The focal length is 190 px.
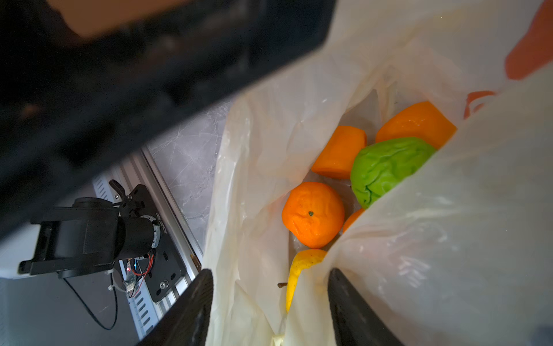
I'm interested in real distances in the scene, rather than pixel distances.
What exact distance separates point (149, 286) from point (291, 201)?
295 mm

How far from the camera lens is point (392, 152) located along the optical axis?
0.492 ft

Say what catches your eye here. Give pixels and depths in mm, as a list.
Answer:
- motor label (164, 230): 345 mm

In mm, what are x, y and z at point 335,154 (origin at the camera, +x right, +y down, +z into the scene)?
(65, -13, 193)

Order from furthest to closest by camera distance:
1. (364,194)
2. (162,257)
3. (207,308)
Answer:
1. (162,257)
2. (364,194)
3. (207,308)

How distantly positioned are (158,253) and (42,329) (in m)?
0.32

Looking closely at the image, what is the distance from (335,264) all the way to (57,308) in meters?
0.59

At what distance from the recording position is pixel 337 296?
8.1 centimetres

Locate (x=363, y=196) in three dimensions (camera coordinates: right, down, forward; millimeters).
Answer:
(78, 22, 164)

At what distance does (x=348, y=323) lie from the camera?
0.07m

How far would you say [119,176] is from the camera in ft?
1.40

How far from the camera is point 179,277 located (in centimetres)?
30.9

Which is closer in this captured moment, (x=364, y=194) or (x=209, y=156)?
(x=364, y=194)

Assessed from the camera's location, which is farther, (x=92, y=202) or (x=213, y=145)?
(x=213, y=145)

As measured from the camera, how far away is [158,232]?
0.34m

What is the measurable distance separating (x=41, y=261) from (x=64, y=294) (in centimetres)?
28.9

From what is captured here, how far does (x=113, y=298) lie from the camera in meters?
0.35

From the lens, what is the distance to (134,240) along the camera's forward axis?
31.1cm
